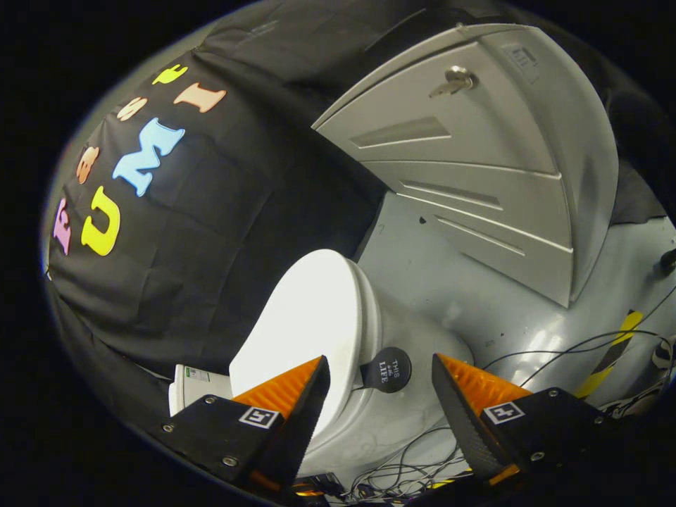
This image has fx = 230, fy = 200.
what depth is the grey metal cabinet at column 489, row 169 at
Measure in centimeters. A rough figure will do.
The grey metal cabinet at column 489, row 169 sits about 14cm away.
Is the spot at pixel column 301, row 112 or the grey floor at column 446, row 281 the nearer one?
The grey floor at column 446, row 281 is closer.
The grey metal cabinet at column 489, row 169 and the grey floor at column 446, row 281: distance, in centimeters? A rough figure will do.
Roughly 50cm in a straight line.
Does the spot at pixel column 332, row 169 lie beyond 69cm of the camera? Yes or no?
Yes
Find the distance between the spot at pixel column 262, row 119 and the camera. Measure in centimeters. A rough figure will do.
85cm, roughly.
